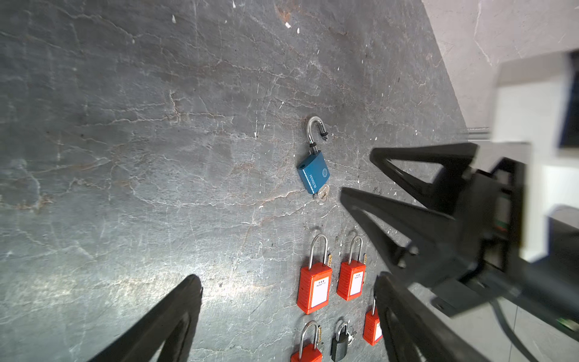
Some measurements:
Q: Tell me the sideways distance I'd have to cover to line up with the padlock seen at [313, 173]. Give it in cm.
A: right 3.1
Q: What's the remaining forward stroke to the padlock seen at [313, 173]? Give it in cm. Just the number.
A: 14.7
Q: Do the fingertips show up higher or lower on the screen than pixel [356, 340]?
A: higher
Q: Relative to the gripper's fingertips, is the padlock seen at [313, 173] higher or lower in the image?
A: higher
